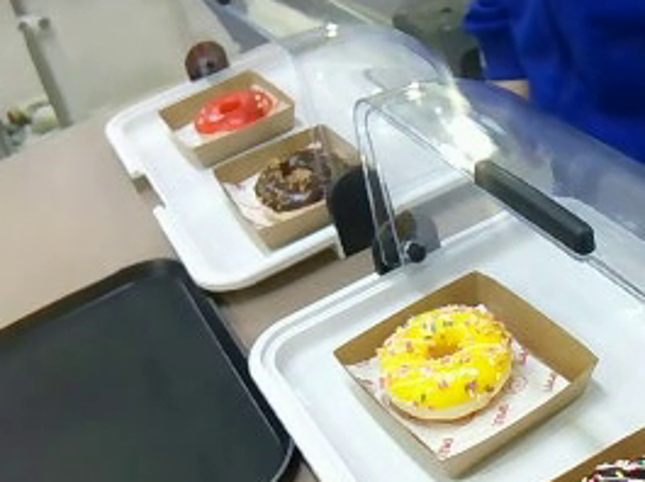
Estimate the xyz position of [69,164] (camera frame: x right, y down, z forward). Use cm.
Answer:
(-32.0, -9.7, 108.0)

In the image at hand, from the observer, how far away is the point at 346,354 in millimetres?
630

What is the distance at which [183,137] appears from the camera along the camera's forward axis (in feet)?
3.335

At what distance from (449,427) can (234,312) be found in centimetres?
24.9

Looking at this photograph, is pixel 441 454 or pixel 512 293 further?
pixel 512 293

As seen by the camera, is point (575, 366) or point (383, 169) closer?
point (575, 366)

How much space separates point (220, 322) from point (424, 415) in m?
0.228

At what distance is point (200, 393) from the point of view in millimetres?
672

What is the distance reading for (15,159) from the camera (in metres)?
1.143

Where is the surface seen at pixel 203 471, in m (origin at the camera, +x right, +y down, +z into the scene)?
(-0.087, 0.160, 0.604)

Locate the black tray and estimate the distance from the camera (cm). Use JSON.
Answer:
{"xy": [105, 424], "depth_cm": 67.2}

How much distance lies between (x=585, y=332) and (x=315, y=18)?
346mm

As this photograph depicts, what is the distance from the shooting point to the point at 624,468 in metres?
0.463

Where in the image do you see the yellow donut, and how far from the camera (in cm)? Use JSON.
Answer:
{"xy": [446, 361], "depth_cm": 58.4}

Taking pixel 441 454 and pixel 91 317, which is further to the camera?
pixel 91 317

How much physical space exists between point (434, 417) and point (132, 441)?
0.239 meters

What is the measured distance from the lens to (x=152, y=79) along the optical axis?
3.419m

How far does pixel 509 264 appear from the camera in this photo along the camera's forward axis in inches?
27.69

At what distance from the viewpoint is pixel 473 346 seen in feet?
1.903
